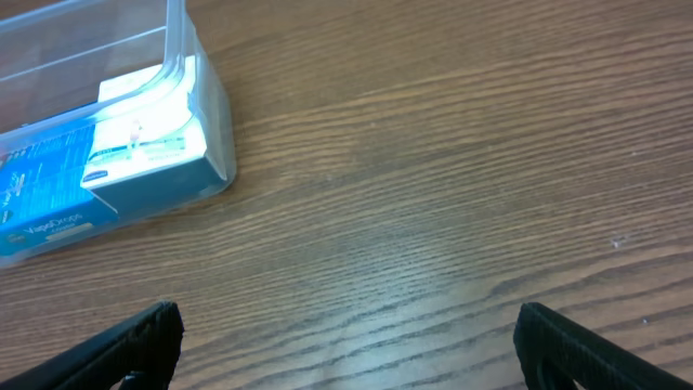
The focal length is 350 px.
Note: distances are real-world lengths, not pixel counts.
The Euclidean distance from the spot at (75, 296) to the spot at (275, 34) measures 278 millimetres.
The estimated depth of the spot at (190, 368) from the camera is 190 millimetres.
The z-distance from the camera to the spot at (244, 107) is 298 millimetres.
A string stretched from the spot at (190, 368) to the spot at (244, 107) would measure 200 millimetres.
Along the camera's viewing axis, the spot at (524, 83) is 254 millimetres out.
